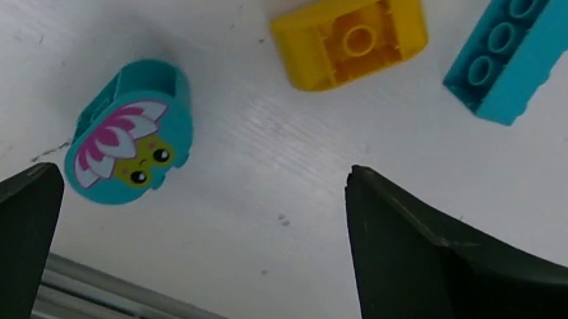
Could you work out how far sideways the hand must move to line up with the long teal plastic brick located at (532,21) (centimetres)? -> right: 12.9 centimetres
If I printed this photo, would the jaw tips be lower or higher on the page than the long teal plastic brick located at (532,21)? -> lower
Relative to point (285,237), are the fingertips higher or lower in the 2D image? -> higher
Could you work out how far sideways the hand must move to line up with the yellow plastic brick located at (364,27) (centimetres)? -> right: 6.5 centimetres
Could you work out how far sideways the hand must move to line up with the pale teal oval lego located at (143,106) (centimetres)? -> left: 2.2 centimetres
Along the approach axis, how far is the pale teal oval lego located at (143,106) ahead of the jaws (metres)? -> 0.048 metres
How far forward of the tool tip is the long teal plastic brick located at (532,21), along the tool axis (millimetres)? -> 71 millimetres
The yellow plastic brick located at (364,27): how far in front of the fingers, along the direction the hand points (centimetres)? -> 7.3 centimetres
